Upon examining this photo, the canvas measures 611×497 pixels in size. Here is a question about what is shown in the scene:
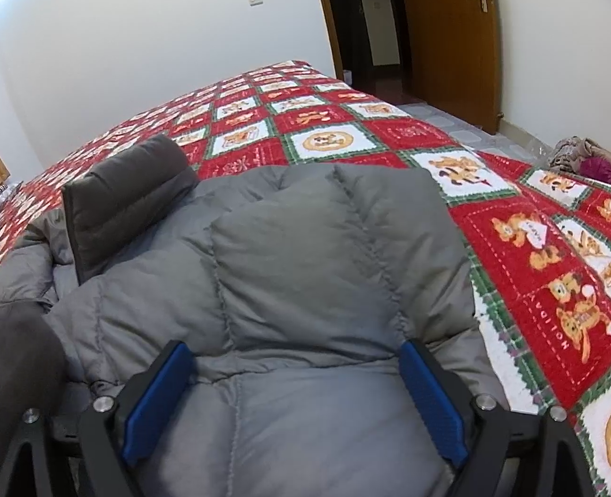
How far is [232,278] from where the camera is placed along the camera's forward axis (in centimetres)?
11.6

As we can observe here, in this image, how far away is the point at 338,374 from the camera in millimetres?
101

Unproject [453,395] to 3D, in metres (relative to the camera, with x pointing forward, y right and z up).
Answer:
(0.068, 0.043, -0.041)

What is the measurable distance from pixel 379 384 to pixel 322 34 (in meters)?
2.143

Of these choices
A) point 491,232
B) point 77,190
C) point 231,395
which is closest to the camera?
point 231,395

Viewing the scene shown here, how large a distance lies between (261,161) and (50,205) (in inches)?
19.00

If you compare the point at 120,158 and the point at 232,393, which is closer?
the point at 232,393

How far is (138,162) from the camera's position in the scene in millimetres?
152

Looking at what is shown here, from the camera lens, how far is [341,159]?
0.256 m

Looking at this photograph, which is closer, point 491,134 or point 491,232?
point 491,232

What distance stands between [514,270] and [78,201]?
0.250 m

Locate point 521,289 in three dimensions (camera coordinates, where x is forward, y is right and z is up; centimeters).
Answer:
(12.6, 11.8, -2.0)

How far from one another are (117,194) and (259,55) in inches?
76.70

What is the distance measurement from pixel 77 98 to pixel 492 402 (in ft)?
7.863

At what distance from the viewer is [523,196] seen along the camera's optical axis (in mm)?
184

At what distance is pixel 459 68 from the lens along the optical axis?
5.020ft

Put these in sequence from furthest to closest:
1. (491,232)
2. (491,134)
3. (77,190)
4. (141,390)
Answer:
(491,134) → (491,232) → (77,190) → (141,390)

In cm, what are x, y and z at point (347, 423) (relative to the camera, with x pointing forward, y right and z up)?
(8.0, 1.4, -5.5)

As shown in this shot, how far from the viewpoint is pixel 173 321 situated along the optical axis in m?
0.111

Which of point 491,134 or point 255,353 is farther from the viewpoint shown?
point 491,134

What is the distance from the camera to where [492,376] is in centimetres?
8.8

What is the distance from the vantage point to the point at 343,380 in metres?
0.098

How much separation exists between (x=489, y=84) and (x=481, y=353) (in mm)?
1978
